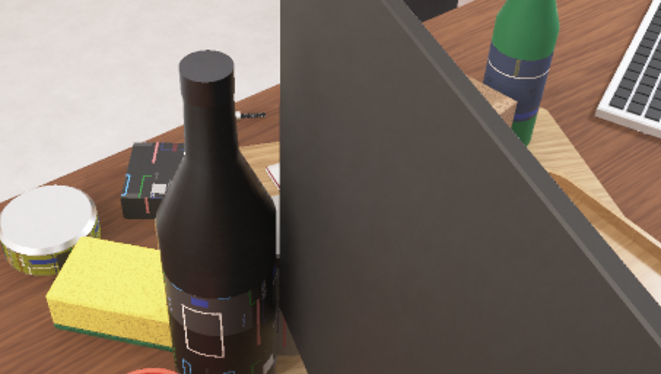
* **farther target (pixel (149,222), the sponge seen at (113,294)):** Pixel (149,222)
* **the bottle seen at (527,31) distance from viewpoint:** 30.5 inches
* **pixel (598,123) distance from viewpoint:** 36.0 inches
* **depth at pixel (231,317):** 21.4 inches
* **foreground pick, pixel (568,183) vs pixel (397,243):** Pixel (397,243)
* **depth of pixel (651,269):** 29.9 inches
